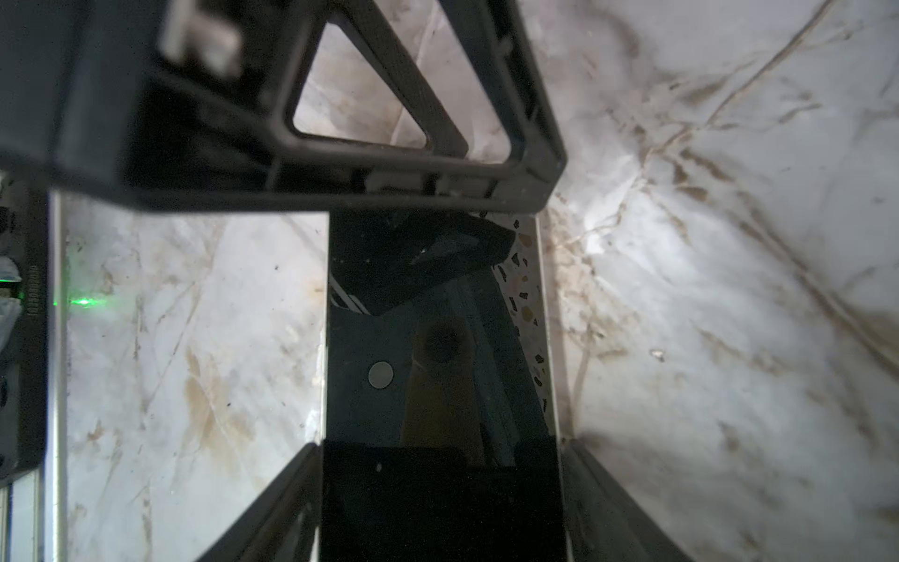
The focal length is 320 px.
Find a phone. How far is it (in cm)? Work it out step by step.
Pixel: (441, 446)
Opposite edges: (326, 386), (551, 384)
Apparent span = √((551 - 326)² + (386 - 384)²) = 225 px
Actual span ≈ 7.2 cm
Distance = focal length · actual span / apparent span = 320 · 7.2 / 225 = 10.2 cm
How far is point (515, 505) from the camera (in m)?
0.091
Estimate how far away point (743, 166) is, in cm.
9.7
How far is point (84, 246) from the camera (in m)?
0.202
